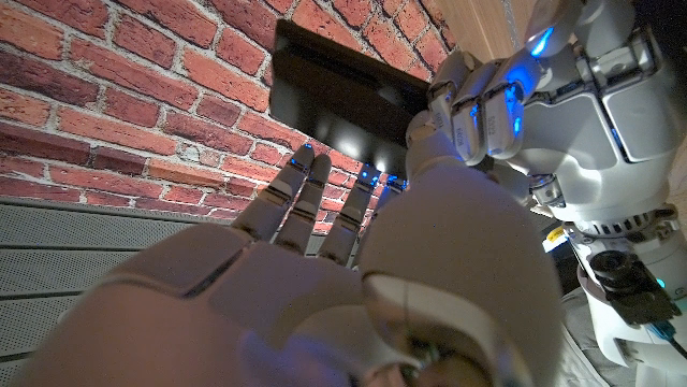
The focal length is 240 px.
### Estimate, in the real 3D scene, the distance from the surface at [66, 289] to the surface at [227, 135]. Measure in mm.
The real-world distance between the surface at [66, 289] and the surface at [227, 135] is approximately 1034mm.

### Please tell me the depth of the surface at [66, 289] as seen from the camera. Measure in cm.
The camera sees the surface at [66, 289] at a depth of 97.2cm.

